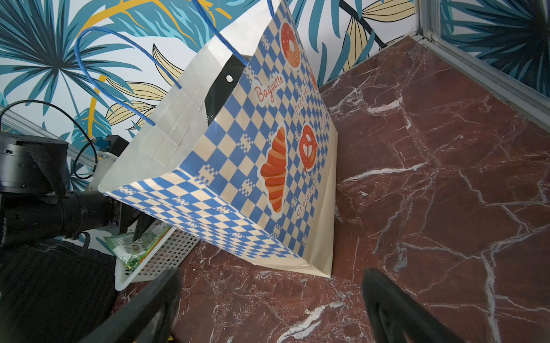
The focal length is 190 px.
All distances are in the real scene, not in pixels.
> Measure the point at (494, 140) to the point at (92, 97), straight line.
I'd say 982 millimeters.
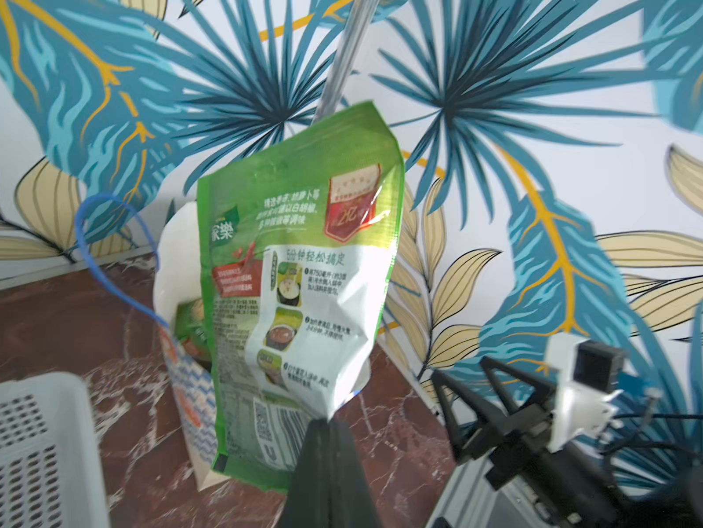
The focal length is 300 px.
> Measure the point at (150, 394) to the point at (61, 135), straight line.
I'd say 391 millimeters.
